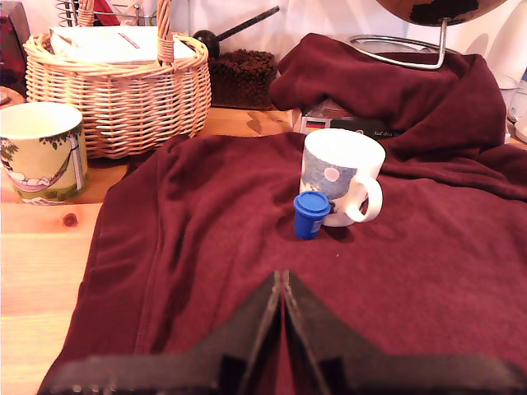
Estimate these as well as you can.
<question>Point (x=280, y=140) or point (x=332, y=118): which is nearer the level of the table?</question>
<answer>Point (x=280, y=140)</answer>
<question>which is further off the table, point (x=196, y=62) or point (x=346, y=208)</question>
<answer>Point (x=196, y=62)</answer>
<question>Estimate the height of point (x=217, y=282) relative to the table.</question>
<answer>0.0 cm</answer>
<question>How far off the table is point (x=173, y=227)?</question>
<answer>1.9 cm</answer>
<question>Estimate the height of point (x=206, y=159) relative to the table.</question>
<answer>1.6 cm</answer>
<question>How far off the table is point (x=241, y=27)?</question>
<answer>11.5 cm</answer>
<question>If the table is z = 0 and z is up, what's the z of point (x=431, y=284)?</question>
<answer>0.0 cm</answer>
